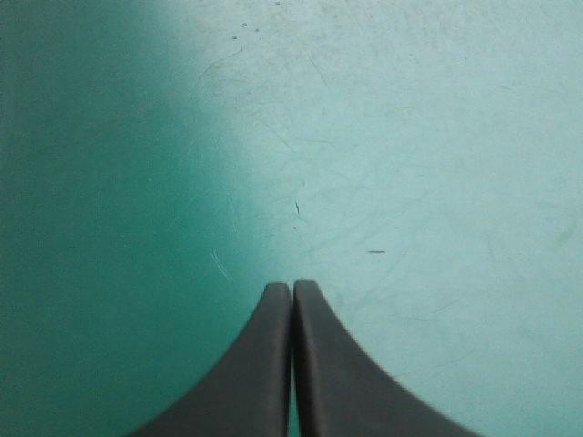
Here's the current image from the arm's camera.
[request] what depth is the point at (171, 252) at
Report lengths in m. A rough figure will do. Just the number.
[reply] 0.25
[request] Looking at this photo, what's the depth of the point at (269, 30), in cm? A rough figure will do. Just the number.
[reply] 31
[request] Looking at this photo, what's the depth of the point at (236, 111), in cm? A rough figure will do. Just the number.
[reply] 29
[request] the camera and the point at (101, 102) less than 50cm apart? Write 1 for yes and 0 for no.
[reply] 1
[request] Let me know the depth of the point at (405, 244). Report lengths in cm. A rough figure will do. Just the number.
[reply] 24
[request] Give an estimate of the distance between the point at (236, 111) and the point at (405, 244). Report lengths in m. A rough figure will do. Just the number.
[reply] 0.13
